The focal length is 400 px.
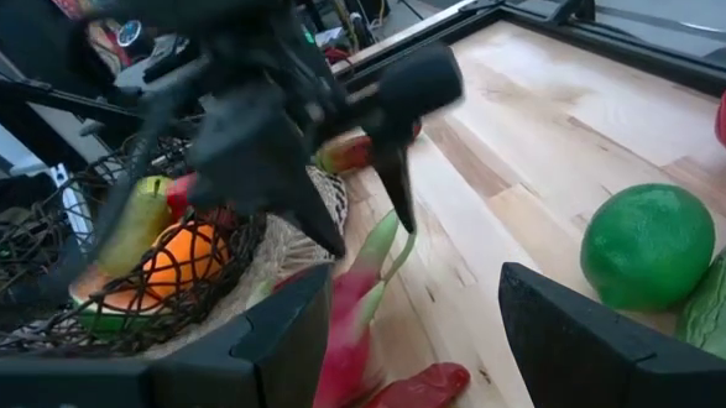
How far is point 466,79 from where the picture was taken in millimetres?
560

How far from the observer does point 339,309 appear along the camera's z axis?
0.844ft

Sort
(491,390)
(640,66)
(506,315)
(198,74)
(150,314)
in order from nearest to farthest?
(506,315) < (198,74) < (491,390) < (150,314) < (640,66)

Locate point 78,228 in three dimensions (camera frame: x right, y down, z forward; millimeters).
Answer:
(-396, 34, 578)

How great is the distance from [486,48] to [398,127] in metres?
0.463

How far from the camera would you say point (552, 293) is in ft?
0.270

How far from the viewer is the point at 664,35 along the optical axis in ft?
6.347

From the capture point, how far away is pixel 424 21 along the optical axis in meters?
0.778

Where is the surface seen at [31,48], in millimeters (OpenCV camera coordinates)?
(-2592, -1214, 3320)

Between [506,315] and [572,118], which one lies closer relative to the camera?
[506,315]

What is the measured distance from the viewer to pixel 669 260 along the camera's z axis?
0.208 m

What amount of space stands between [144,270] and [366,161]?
26.8 centimetres

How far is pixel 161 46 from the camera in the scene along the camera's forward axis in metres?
1.266

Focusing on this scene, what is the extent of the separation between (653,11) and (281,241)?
2629 millimetres

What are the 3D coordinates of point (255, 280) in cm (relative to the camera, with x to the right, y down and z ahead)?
(-10.6, 7.6, 40.6)

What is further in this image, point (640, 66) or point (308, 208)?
point (640, 66)

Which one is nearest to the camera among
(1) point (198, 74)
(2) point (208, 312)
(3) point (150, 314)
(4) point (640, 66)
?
(1) point (198, 74)

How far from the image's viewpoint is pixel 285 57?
0.691 feet

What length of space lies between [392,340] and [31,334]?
26.7cm

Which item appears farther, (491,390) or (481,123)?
(481,123)

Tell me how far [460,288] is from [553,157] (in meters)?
0.166

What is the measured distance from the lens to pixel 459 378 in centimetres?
24.7

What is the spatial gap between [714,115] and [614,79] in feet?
0.374
